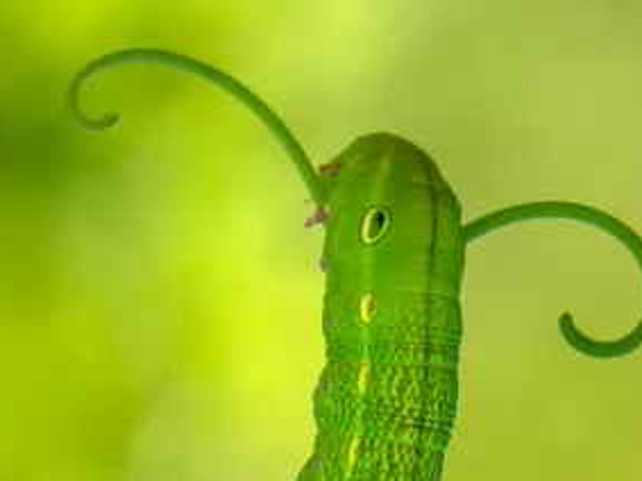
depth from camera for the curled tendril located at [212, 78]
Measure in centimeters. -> 16.7 cm.
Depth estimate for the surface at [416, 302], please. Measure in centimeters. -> 17.1 cm.
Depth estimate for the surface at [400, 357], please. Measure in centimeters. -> 17.2 cm.
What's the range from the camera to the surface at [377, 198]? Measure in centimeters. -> 16.9 cm.
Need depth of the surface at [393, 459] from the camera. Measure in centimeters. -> 17.2 cm.
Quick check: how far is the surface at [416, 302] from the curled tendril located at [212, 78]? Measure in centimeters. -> 2.5 cm.
